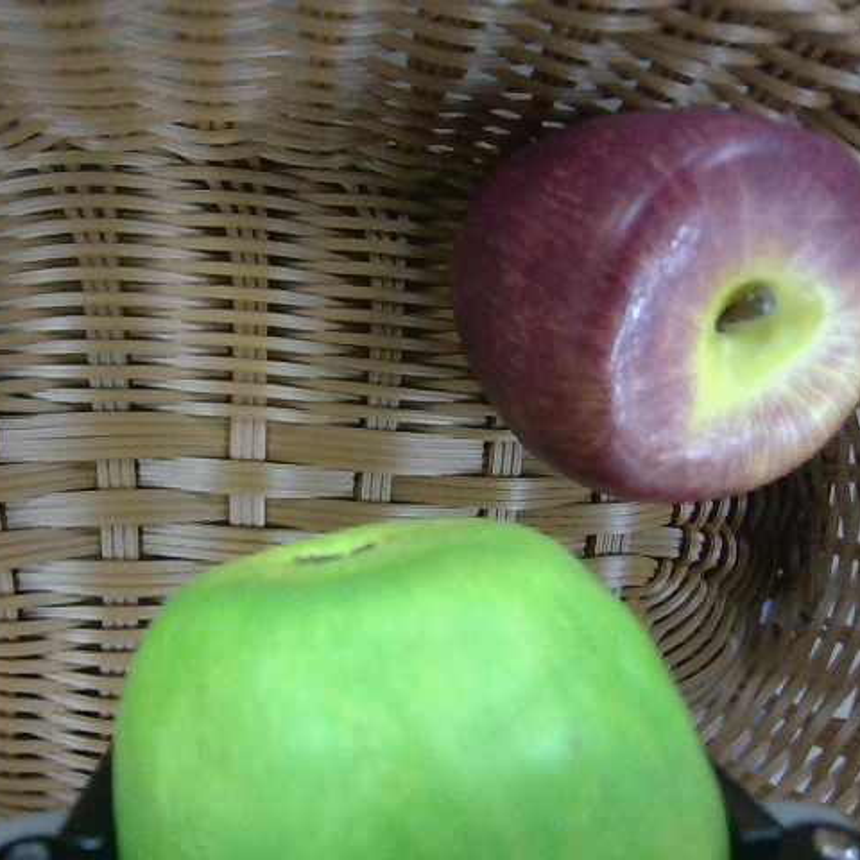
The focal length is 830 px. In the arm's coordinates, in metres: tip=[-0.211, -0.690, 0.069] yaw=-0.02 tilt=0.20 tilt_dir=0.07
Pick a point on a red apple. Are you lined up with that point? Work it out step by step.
Red apple: at (672, 276)
Where the gripper would land: (334, 644)
Gap right in the picture ≈ 0.044 m
Gap up in the picture ≈ 0.086 m
Picture right, in the arm's axes = (cos(yaw), sin(yaw)) = (cos(-0.02), sin(-0.02)) = (1.000, -0.020)
Picture up, in the arm's axes = (-sin(yaw), cos(yaw)) = (0.020, 1.000)
Move = gap right × picture right + gap up × picture up = 0.044 × (1.000, -0.020) + 0.086 × (0.020, 1.000) = (0.046, 0.085) m
New position = tip + move = (-0.211, -0.690) + (0.046, 0.085) = (-0.165, -0.605) m
Distance to move = √(0.046² + 0.085²) = 0.097 m
Lined up (within 0.02 m)? 0.097 ≥ 0.02, so no
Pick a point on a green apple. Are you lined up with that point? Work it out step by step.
Green apple: at (409, 688)
Where the gripper would land: (334, 644)
Gap right in the picture ≈ -0.009 m (as if seen from straight overhead; perspective puts the point's pixel right of the landing spot)
Gap up in the picture ≈ 0.026 m (as if seen from straight overhead; perspective puts the point's pixel below the landing spot)
Picture right, in the arm's axes = (cos(yaw), sin(yaw)) = (cos(-0.02), sin(-0.02)) = (1.000, -0.020)
Picture up, in the arm's axes = (-sin(yaw), cos(yaw)) = (0.020, 1.000)
Move = gap right × picture right + gap up × picture up = -0.009 × (1.000, -0.020) + 0.026 × (0.020, 1.000) = (-0.008, 0.026) m
New position = tip + move = (-0.211, -0.690) + (-0.008, 0.026) = (-0.219, -0.664) m
Distance to move = √((-0.008)² + 0.026²) = 0.027 m
Lined up (within 0.02 m)? 0.027 ≥ 0.02, so no
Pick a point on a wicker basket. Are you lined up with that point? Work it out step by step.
Wicker basket: at (103, 330)
Where the gripper would land: (334, 644)
Gap right in the picture ≈ -0.055 m
Gap up in the picture ≈ 0.081 m
Picture right, in the arm's axes = (cos(yaw), sin(yaw)) = (cos(-0.02), sin(-0.02)) = (1.000, -0.020)
Picture up, in the arm's axes = (-sin(yaw), cos(yaw)) = (0.020, 1.000)
Move = gap right × picture right + gap up × picture up = -0.055 × (1.000, -0.020) + 0.081 × (0.020, 1.000) = (-0.053, 0.082) m
New position = tip + move = (-0.211, -0.690) + (-0.053, 0.082) = (-0.264, -0.608) m
Distance to move = √((-0.053)² + 0.082²) = 0.098 m
Lined up (within 0.02 m)? 0.098 ≥ 0.02, so no
